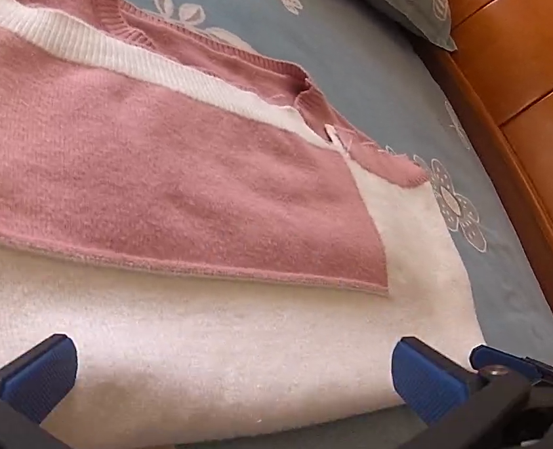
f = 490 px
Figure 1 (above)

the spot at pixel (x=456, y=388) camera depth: 4.2 inches
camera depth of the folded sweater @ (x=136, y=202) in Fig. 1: 8.4 inches
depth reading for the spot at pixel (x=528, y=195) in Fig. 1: 33.4 inches
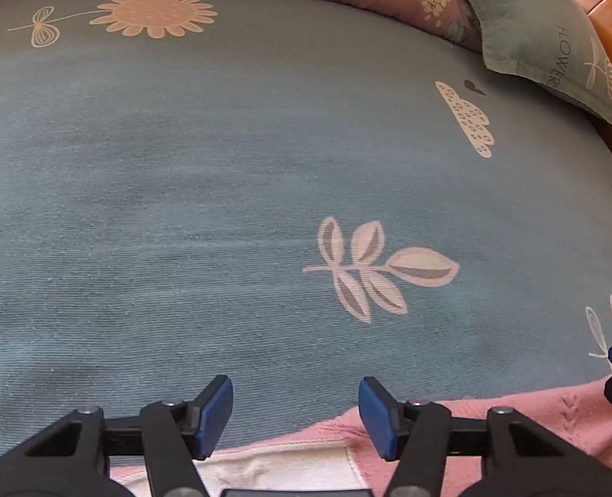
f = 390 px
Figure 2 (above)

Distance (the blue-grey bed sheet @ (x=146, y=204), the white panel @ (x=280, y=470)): 6.6 inches
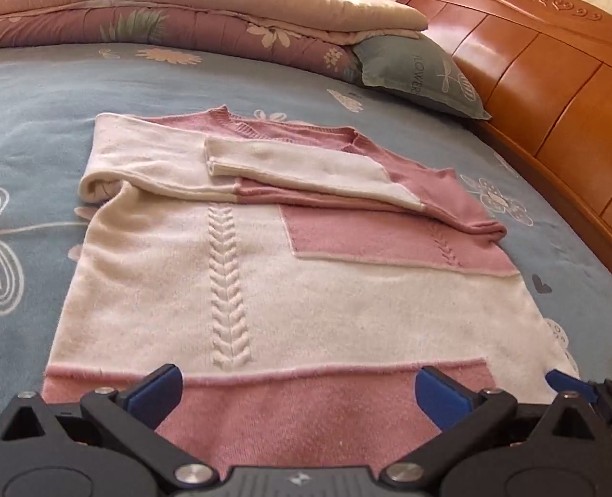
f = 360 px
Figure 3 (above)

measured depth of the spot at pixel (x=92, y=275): 7.4 inches
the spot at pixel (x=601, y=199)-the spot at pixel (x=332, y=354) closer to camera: the spot at pixel (x=332, y=354)
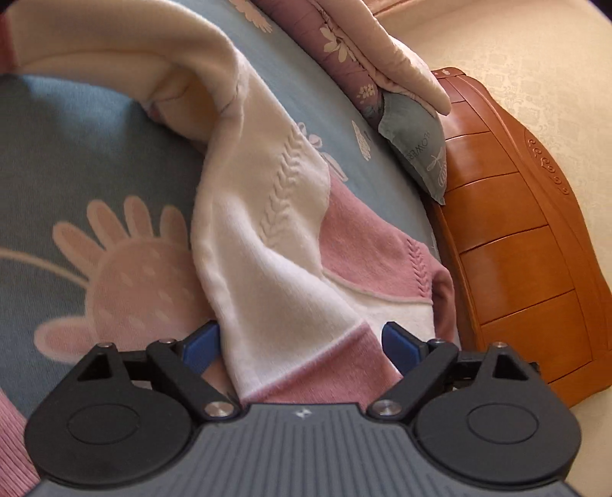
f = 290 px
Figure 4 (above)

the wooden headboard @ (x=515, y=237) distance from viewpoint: 30.7 inches
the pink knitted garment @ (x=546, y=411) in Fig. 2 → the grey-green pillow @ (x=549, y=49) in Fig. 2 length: 22.5 inches
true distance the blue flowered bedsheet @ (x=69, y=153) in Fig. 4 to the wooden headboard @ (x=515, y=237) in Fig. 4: 43.0 inches
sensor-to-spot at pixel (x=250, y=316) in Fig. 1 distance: 9.2 inches
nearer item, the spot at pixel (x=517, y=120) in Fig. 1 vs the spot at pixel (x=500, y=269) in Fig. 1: the spot at pixel (x=500, y=269) in Fig. 1
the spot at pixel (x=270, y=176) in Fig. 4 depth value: 7.3 inches
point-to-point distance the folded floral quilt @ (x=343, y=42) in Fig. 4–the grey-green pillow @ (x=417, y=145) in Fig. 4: 15.0 inches
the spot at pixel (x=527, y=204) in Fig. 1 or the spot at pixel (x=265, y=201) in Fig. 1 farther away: the spot at pixel (x=527, y=204) in Fig. 1
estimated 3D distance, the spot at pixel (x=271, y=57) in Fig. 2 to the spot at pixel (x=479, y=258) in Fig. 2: 10.3 inches
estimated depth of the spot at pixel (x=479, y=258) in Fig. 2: 11.5 inches
